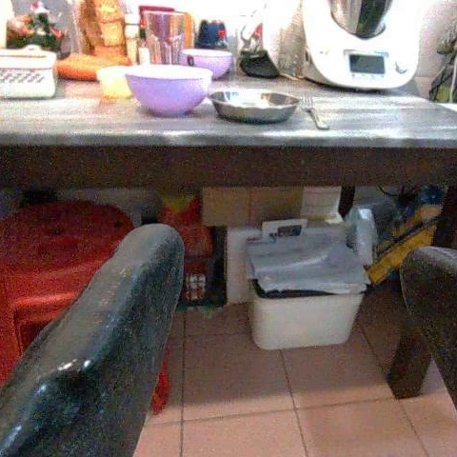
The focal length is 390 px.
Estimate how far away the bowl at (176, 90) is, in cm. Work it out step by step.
True size ≈ 11.8 cm
Edges: (131, 90), (208, 90)
Apparent size = 208 - 131 = 77 px
Depth = focal length * true size / apparent size = 390 * 11.8 / 77 = 59.8 cm
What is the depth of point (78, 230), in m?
0.806
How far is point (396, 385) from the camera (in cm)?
102.3
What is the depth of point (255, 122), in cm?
61.8
